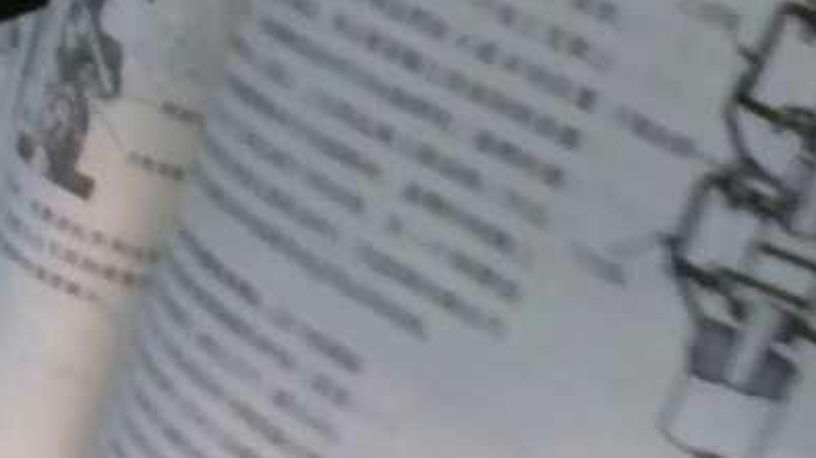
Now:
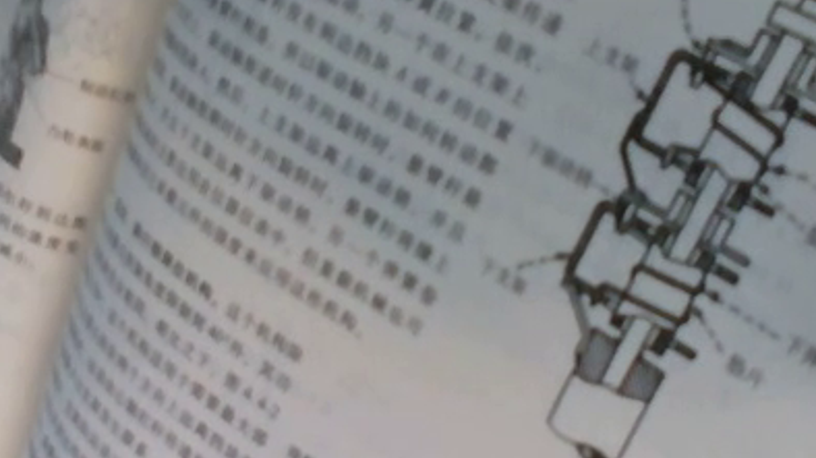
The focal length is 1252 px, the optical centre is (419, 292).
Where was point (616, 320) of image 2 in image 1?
[733, 307]
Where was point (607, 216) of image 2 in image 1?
[715, 189]
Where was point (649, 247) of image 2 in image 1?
[766, 222]
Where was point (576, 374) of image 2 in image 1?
[692, 372]
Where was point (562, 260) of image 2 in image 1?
[664, 242]
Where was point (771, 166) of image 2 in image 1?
out of view
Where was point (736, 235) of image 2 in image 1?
out of view
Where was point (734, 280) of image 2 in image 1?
out of view
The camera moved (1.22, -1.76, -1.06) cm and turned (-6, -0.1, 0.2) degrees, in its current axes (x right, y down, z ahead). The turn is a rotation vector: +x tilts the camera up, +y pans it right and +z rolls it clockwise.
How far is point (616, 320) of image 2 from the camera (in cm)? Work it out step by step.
Same point in image 1: (733, 307)
Lens distortion: small
With the camera's turn undone = (733, 307) rotated by (6, 0.1, -0.2) degrees = (736, 174)
Parallax in y = 174 - 320 = -146 px
Pixels from centre = 174 - 292 = -118 px
Depth = (focal length * move down - pixels from centre * move ahead) / parallax = (1252 * (-1.76) - (-118) * (-1.06)) / (-146) = (-2203.52 - 125.08) / (-146) = -2328.6 / (-146) = 15.9 cm
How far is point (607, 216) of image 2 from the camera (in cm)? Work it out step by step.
Same point in image 1: (715, 189)
Lens distortion: small
With the camera's turn undone = (715, 189) rotated by (6, 0.1, -0.2) degrees = (721, 54)
Parallax in y = 54 - 216 = -162 px
Pixels from centre = 54 - 292 = -238 px
Depth = (focal length * move down - pixels from centre * move ahead) / parallax = (1252 * (-1.76) - (-238) * (-1.06)) / (-162) = (-2203.52 - 252.28) / (-162) = -2455.8 / (-162) = 15.2 cm
